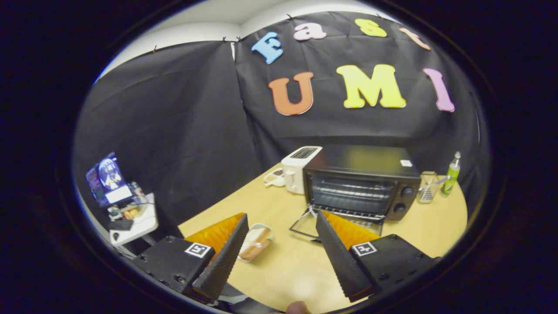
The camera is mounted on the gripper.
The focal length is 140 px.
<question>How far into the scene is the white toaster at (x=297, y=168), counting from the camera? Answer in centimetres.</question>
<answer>Close to 53.2 cm.</answer>
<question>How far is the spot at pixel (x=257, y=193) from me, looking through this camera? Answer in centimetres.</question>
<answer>I'd estimate 64.9 cm.</answer>
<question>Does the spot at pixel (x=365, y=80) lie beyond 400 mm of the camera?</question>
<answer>Yes.</answer>
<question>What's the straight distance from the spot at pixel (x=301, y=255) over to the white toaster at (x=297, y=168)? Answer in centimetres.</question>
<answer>It comes to 34.7 cm.</answer>
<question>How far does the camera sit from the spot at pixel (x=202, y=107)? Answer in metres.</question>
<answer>The spot at pixel (x=202, y=107) sits about 0.791 m away.</answer>
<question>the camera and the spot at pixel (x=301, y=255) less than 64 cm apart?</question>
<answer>Yes.</answer>
